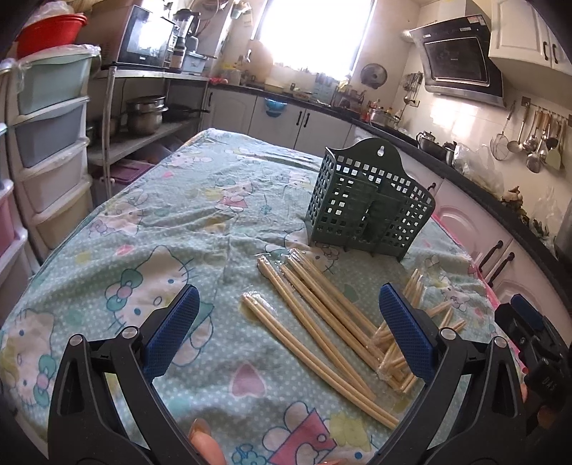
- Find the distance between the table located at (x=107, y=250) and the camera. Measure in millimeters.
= 184
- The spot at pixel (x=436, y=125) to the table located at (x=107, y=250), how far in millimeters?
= 2009
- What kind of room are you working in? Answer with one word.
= Kitchen
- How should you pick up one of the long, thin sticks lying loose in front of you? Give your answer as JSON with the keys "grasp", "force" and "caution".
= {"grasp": "pinch across the narrow width near the middle", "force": "light", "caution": "avoid dragging the neighbouring sticks or pinching the cloth"}
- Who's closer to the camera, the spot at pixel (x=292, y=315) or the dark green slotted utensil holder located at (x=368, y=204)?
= spot at pixel (x=292, y=315)
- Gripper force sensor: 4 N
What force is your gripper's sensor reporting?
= 4 N
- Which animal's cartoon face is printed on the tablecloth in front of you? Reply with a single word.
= Cat
